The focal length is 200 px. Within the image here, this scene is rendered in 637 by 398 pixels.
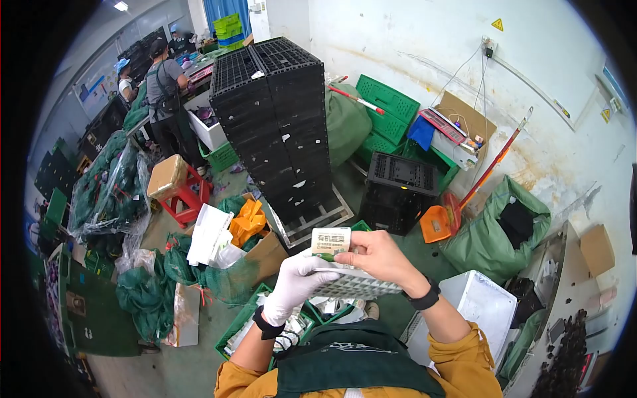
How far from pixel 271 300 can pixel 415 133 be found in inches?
50.88

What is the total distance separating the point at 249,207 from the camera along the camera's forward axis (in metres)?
0.993

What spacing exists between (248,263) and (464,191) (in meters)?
1.708

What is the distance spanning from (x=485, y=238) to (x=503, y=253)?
17.4cm

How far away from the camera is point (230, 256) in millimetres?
928

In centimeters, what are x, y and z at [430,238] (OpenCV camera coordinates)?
(76.3, 23.6, 152.3)

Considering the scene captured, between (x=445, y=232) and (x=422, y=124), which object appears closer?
(x=422, y=124)

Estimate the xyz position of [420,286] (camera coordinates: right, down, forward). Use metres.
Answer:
(0.128, 0.117, 0.275)

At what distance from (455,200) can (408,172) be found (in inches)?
24.41

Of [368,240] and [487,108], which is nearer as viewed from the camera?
[368,240]

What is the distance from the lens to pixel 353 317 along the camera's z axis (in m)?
1.161

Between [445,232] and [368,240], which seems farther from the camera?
[445,232]

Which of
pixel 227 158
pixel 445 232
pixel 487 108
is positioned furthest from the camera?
pixel 227 158

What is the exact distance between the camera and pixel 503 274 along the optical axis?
100.5cm

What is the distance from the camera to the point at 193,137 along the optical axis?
167.4cm

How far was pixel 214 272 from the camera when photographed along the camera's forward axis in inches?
32.31

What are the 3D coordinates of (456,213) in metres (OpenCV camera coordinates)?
(0.894, 0.031, 1.338)

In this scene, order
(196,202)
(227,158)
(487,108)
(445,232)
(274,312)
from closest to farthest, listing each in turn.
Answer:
(274,312) < (487,108) < (196,202) < (445,232) < (227,158)

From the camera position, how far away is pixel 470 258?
1.174m

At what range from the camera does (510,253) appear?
910mm

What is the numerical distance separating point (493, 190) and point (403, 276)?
125.9cm

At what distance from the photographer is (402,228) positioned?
157.4 centimetres

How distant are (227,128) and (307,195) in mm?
695
